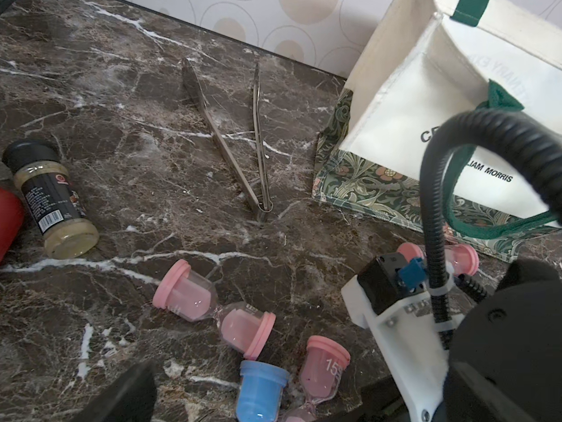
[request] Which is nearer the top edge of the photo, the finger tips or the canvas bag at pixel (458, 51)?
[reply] the canvas bag at pixel (458, 51)
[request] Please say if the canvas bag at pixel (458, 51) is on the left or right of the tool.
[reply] right
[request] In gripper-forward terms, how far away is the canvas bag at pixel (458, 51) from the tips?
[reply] 19.1 cm
